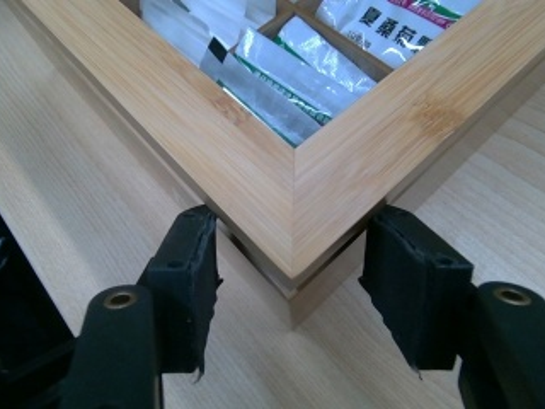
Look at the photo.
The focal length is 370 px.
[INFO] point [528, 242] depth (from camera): 18 centimetres
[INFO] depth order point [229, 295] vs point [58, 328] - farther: point [58, 328]
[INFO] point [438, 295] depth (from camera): 7 centimetres
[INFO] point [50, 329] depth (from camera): 24 centimetres
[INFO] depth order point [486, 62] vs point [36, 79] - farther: point [36, 79]
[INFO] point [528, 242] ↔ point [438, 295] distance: 14 centimetres
